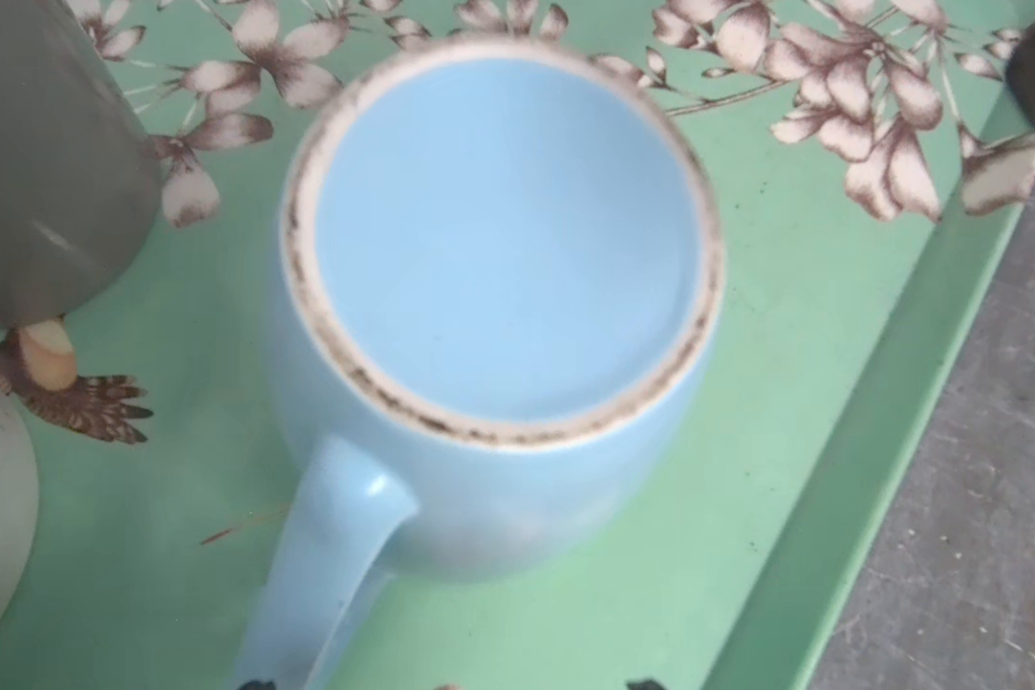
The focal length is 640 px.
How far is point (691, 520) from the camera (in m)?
0.176
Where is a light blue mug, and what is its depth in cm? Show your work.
Pixel: (495, 304)
Endpoints: (269, 368), (685, 408)
Size in pixels = sqrt((685 - 269)^2 + (408 - 368)^2) = 418 px
Actual size ≈ 5.4 cm
Depth = focal length * actual size / size in pixels = 640 * 5.4 / 418 = 8.3 cm
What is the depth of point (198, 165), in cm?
20.1
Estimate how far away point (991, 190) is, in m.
0.208
